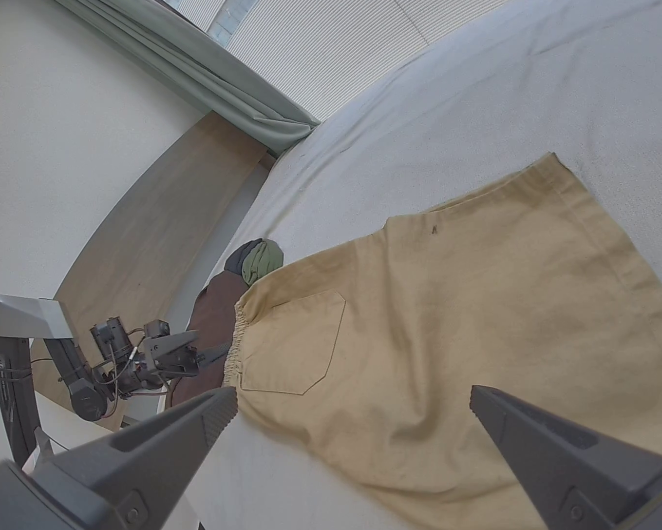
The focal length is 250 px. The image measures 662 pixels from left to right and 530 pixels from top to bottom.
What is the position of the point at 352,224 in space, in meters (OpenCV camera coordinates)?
(0.033, -0.063, 0.387)

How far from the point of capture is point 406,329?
18.5 centimetres

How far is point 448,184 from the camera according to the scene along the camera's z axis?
0.272m

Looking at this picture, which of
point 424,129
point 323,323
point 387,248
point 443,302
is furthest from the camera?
point 424,129

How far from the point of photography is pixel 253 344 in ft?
1.099

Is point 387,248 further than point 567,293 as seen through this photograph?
Yes

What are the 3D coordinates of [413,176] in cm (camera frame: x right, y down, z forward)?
(11.6, -12.6, 33.5)

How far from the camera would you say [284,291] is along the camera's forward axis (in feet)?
1.123

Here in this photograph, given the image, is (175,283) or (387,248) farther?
(175,283)

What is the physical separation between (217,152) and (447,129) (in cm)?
117.5

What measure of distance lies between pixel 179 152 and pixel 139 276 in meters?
0.600

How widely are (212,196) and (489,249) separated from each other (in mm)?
1181

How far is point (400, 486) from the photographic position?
12.2 cm

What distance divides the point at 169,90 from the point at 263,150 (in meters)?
0.632

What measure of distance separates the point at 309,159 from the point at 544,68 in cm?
70.8

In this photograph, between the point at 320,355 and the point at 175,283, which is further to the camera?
the point at 175,283

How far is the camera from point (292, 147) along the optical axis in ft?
4.019

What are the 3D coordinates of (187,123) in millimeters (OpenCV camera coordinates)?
(-751, -722, 1114)

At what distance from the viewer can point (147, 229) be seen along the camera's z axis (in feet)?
2.893

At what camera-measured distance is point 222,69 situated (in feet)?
3.195

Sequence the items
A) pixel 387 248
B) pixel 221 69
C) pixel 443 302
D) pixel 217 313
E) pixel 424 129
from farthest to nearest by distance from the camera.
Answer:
1. pixel 221 69
2. pixel 217 313
3. pixel 424 129
4. pixel 387 248
5. pixel 443 302

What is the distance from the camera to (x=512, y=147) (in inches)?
8.74

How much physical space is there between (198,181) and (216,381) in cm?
96.3
